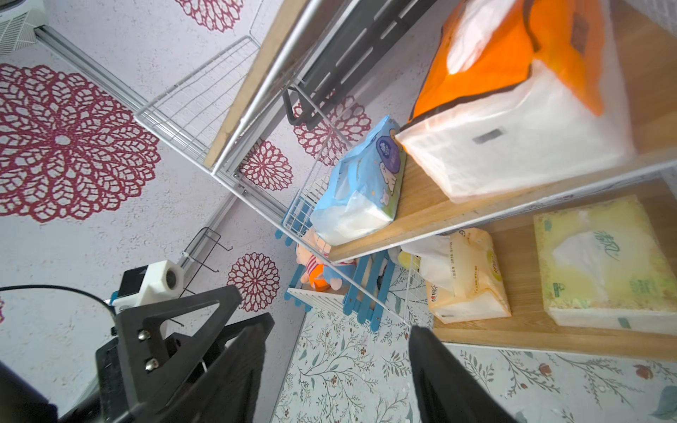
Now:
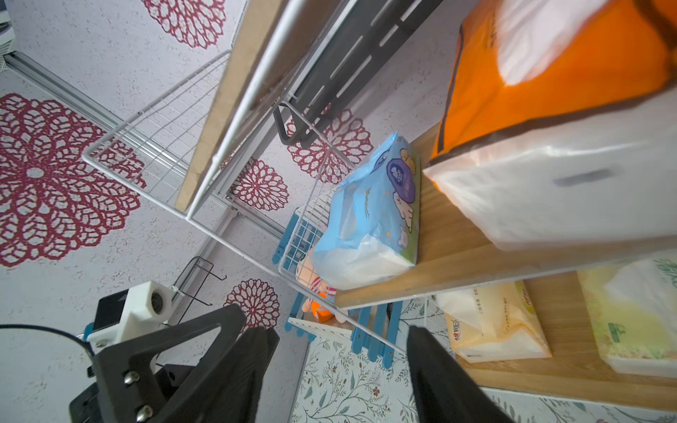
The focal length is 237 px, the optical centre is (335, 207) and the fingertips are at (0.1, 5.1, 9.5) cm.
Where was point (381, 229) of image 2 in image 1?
[367, 188]
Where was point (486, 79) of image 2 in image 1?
[441, 70]
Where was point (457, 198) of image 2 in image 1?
[419, 159]
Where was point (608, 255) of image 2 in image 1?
[519, 199]
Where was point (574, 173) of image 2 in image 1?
[482, 133]
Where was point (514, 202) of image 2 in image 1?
[455, 159]
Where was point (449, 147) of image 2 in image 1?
[413, 118]
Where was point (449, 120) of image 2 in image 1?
[419, 100]
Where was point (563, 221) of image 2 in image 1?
[488, 174]
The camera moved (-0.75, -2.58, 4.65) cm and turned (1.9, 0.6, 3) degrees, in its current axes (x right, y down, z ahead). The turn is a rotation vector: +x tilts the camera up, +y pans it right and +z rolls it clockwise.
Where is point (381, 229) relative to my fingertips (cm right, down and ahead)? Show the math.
Same point in image 1: (367, 188)
Lens distortion: small, but non-square pixels can throw off triangulation
Estimated depth ≈ 17.6 cm
Right of the camera ≈ 3.5 cm
Down from the camera ≈ 1.5 cm
Offset = (right, down, depth) − fingertips = (3.5, 1.5, 17.6) − (0.1, 5.1, 9.5) = (3.4, -3.6, 8.1) cm
Between the fingers? no
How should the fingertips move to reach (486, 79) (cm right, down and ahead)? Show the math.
Same point in image 1: (441, 70)
Lens distortion: small
Without the rotation = (441, 70) rotated by (-1.9, -0.6, -3) degrees = (429, 76)
Disparity in x = 429 − 486 = -57 px
Pixels from centre = 429 − 335 = 94 px
Depth = (focal length × move right − pixels from centre × move ahead) ÷ disparity = (237 × (-0.75) − 94 × 4.65) ÷ (-57) = (-177.75 − 437.1) ÷ (-57) = -614.85 ÷ (-57) = 10.8 cm
Right of the camera ≈ 6.9 cm
Down from the camera ≈ -5.5 cm
Offset = (right, down, depth) − fingertips = (6.9, -5.5, 10.8) − (0.1, 5.1, 9.5) = (6.8, -10.6, 1.3) cm
Between the fingers? no
